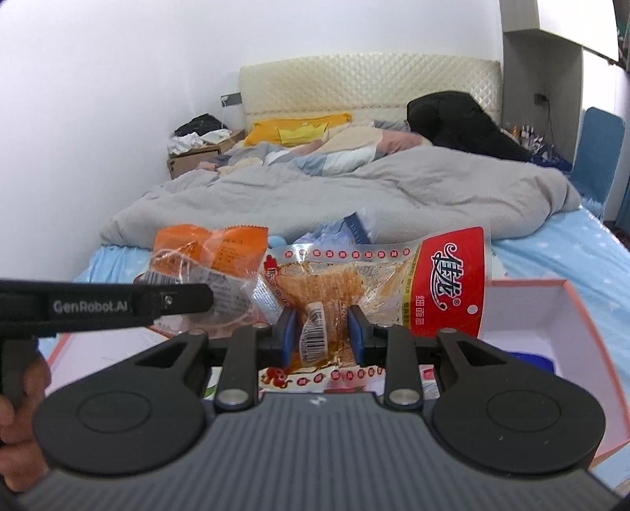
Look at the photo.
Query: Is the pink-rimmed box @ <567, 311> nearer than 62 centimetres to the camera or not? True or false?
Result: true
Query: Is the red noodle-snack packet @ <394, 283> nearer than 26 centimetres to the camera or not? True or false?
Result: true
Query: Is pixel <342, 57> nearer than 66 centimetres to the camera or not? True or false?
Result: false
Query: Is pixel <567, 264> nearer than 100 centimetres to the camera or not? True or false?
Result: true
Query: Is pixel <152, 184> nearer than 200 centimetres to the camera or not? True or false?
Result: true
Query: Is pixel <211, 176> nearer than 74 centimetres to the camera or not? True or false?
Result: false
